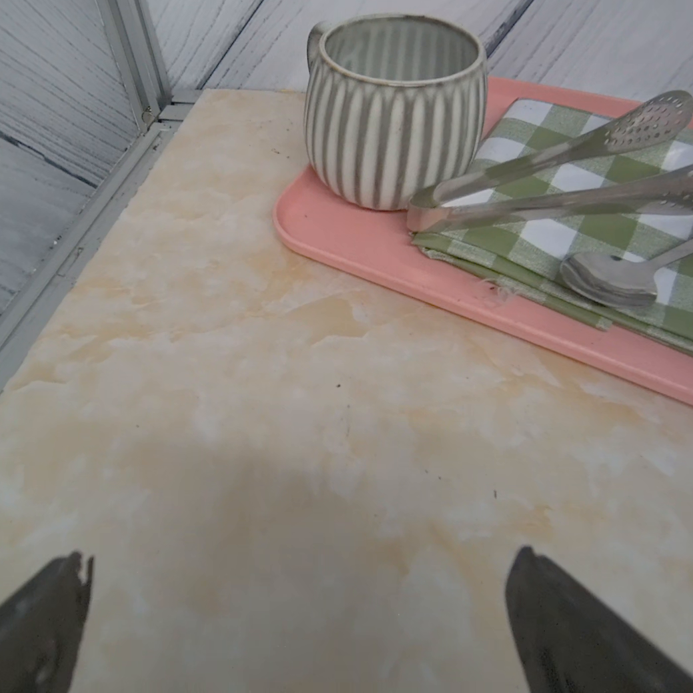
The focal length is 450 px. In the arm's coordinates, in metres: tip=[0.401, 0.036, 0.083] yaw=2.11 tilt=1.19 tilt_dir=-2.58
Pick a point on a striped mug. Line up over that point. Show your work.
Striped mug: at (397, 91)
Going straight down, the gripper lands at: (296, 628)
Error right in the image ≈ 0.056 m
Error up in the image ≈ 0.194 m
Image right, in the arm's axes = (cos(yaw), sin(yaw)) = (cos(2.11), sin(2.11)) = (-0.513, 0.858)
Image up, in the arm's axes = (-sin(yaw), cos(yaw)) = (-0.858, -0.513)
Move = error right × image right + error up × image up = 0.056 × (-0.513, 0.858) + 0.194 × (-0.858, -0.513) = (-0.195, -0.051) m
Target = tip + move = (0.401, 0.036) + (-0.195, -0.051) = (0.206, -0.015) m
Length of the move = √((-0.195)² + (-0.051)²) = 0.202 m
Already lined up (within 0.02 m)? 0.202 ≥ 0.02, so no
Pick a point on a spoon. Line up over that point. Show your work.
Spoon: at (614, 280)
Going straight down, the gripper lands at: (296, 628)
Error right in the image ≈ 0.144 m
Error up in the image ≈ 0.116 m
Image right, in the arm's axes = (cos(yaw), sin(yaw)) = (cos(2.11), sin(2.11)) = (-0.513, 0.858)
Image up, in the arm's axes = (-sin(yaw), cos(yaw)) = (-0.858, -0.513)
Move = error right × image right + error up × image up = 0.144 × (-0.513, 0.858) + 0.116 × (-0.858, -0.513) = (-0.173, 0.064) m
Target = tip + move = (0.401, 0.036) + (-0.173, 0.064) = (0.228, 0.100) m
Length of the move = √((-0.173)² + 0.064²) = 0.184 m
Already lined up (within 0.02 m)? 0.184 ≥ 0.02, so no
